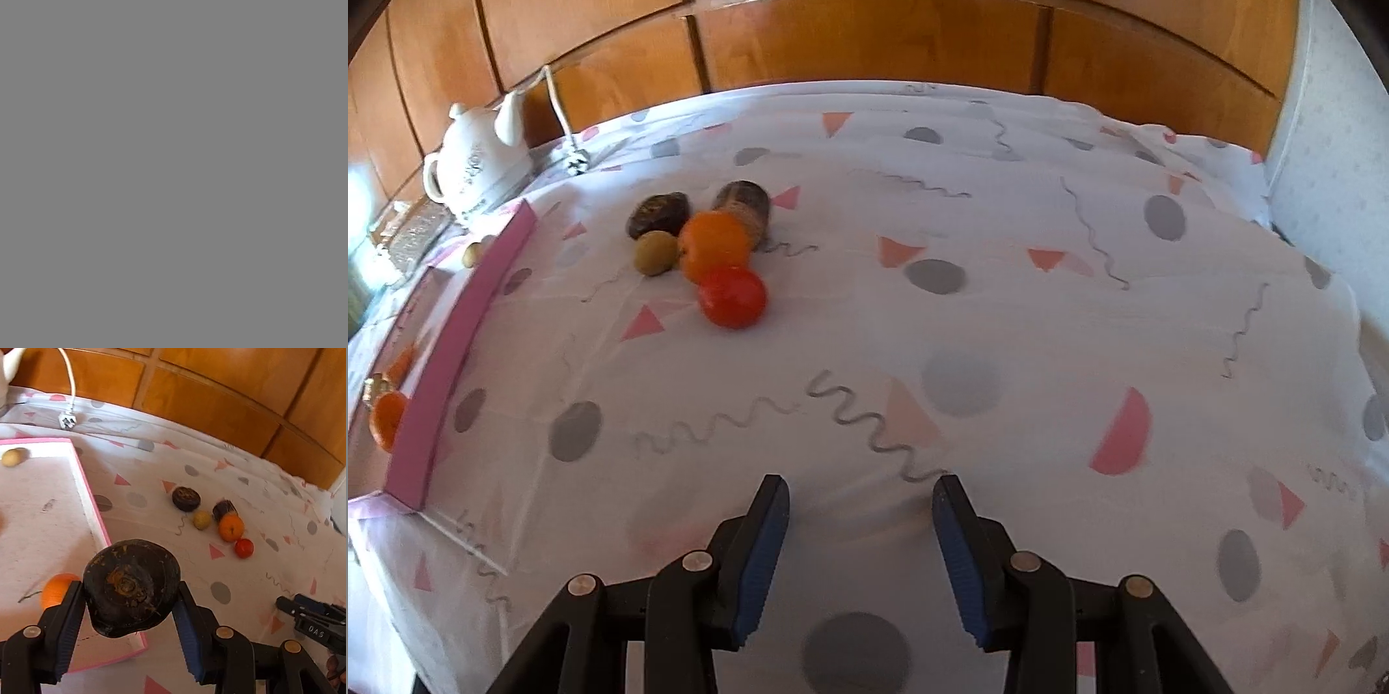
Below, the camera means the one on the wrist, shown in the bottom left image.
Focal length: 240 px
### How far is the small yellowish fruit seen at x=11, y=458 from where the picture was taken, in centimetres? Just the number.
24.9

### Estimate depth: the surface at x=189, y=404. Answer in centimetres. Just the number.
51.7

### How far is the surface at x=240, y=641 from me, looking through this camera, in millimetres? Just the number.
70

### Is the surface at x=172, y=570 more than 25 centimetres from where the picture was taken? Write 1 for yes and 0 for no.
0

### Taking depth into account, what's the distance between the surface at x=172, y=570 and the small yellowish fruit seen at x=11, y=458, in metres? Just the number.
0.277

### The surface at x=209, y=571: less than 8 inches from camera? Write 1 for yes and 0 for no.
0

